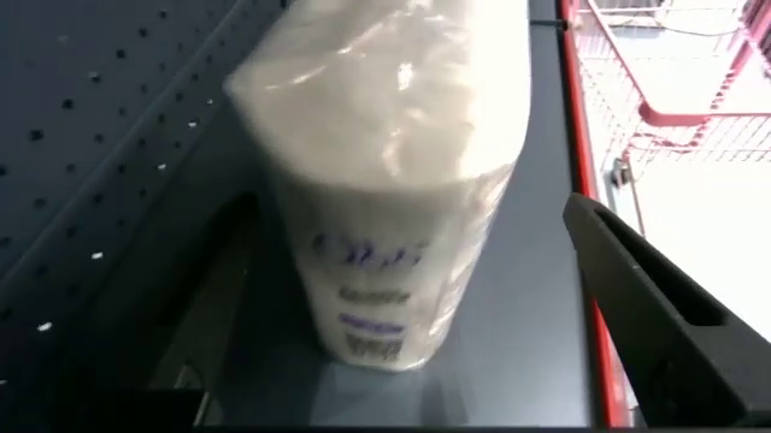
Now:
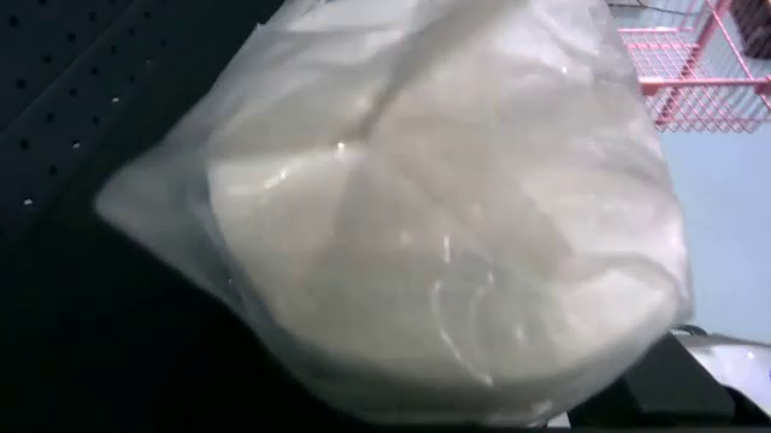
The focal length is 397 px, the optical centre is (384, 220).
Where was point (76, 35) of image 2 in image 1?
[147, 86]
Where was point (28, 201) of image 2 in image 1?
[99, 254]
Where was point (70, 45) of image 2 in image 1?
[142, 96]
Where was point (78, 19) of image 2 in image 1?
[150, 70]
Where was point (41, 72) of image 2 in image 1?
[116, 125]
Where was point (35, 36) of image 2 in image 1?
[113, 91]
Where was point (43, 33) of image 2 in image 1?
[120, 86]
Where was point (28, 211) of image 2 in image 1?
[99, 265]
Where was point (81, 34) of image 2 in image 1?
[151, 84]
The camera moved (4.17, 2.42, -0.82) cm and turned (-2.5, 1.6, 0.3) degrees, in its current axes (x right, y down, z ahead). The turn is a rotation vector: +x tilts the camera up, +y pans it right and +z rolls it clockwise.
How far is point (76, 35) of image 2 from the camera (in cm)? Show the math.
Match in image 1: (147, 86)
Lens distortion: small
With the camera's turn undone = (147, 86) rotated by (2.5, -1.6, -0.3) degrees = (127, 65)
Disparity in x = 127 - 76 = 51 px
Pixels from centre = 127 - 384 = -257 px
Depth = (focal length * move right - pixels from centre * move ahead) / disparity = (397 * 4.17 - (-257) * (-0.82)) / 51 = (1655.49 - 210.74) / 51 = 1444.75 / 51 = 28.3 cm
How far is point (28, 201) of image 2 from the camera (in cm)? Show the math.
Match in image 1: (99, 254)
Lens distortion: small
With the camera's turn undone = (99, 254) rotated by (2.5, -1.6, -0.3) degrees = (83, 239)
Disparity in x = 83 - 28 = 55 px
Pixels from centre = 83 - 384 = -301 px
Depth = (focal length * move right - pixels from centre * move ahead) / disparity = (397 * 4.17 - (-301) * (-0.82)) / 55 = (1655.49 - 246.82) / 55 = 1408.67 / 55 = 25.6 cm
